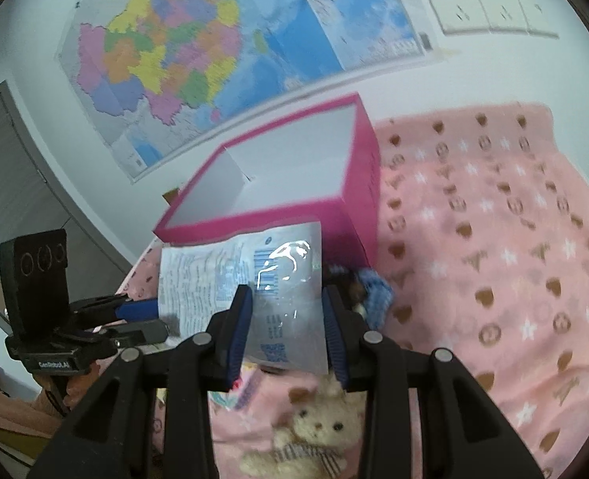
Question: How far from the camera would you say the pink blanket at (493,259) is? In meters, please. Round it. Number only.
Answer: 0.17

Question: Tell me how far into the scene point (321,423) sits, measured from the camera. In meters, please. Round it. Number only.
Answer: 0.15

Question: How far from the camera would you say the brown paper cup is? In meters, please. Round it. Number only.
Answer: not visible

Question: Point to a packet, then give the depth in meters.
Answer: (256,283), 0.12 metres

Question: Can you tell if point (469,306) is closer to the camera than point (400,73)? Return a boolean.
Answer: true

